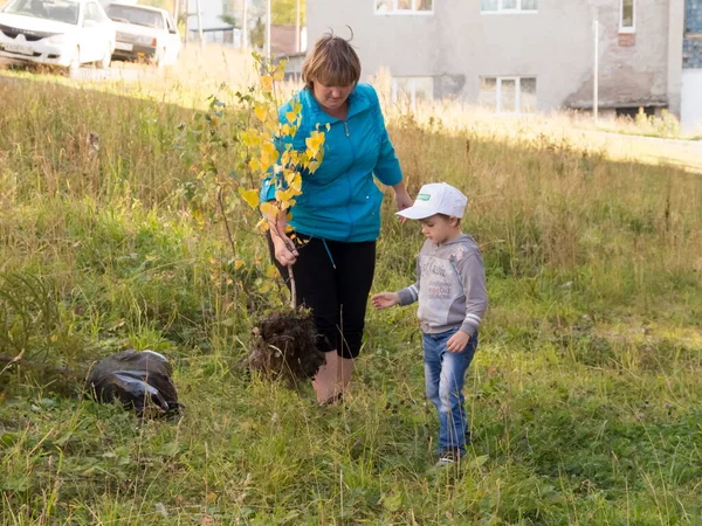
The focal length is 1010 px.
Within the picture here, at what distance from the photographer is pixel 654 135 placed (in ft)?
81.7

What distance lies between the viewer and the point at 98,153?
28.8 ft

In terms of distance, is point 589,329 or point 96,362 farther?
point 589,329

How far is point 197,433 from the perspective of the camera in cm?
449

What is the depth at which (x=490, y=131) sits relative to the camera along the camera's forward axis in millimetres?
14562

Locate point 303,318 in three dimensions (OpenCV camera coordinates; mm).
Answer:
(-231, 271, 4906)

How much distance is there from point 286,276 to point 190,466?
1413 mm

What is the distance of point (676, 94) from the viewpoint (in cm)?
3039

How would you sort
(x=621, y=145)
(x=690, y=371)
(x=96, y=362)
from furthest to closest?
(x=621, y=145)
(x=690, y=371)
(x=96, y=362)

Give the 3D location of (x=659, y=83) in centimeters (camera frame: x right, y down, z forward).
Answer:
(935, -545, 3055)

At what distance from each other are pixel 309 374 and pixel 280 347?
21cm

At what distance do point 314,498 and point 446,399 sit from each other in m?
0.74

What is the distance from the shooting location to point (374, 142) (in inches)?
196

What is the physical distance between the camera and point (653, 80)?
30.5 metres

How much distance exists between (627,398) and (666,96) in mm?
26820

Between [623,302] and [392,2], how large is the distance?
2398 cm

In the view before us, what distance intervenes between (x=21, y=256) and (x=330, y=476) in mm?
3262

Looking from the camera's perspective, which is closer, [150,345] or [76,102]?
[150,345]

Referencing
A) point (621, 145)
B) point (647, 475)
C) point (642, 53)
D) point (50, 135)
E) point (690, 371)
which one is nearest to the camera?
point (647, 475)

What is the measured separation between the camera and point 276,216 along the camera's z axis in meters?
4.79

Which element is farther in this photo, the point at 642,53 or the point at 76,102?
the point at 642,53

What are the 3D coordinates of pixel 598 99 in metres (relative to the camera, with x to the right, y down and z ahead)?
(7.39, -4.87, 30.08)

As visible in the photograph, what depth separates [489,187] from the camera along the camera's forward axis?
9.71 m
